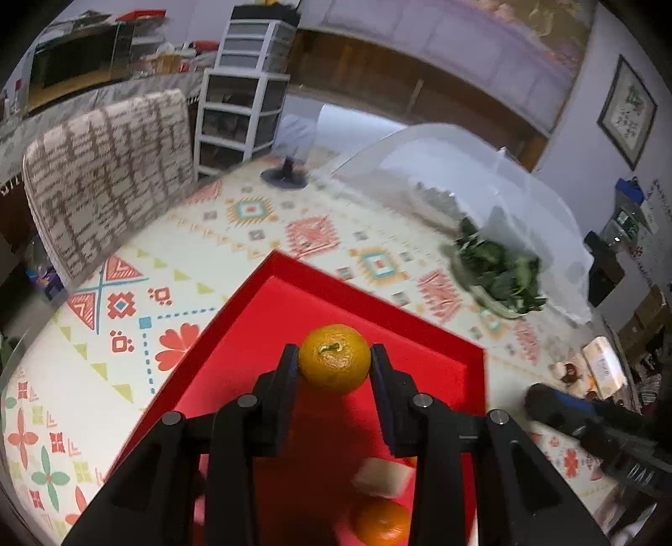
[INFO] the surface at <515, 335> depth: 0.31 metres
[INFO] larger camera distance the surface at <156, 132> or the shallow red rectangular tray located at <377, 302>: the surface at <156, 132>
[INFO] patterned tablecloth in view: true
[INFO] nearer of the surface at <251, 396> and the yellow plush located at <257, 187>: not in this picture
